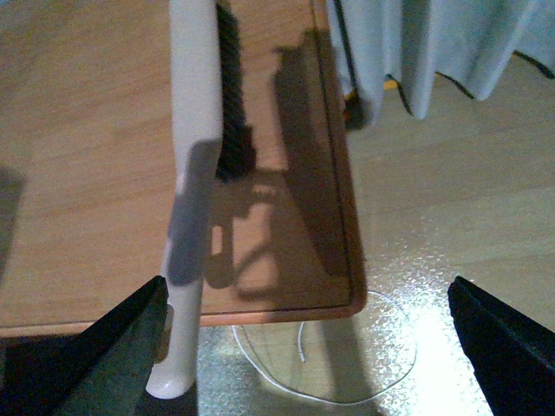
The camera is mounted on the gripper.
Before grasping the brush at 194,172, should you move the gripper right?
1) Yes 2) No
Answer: 2)
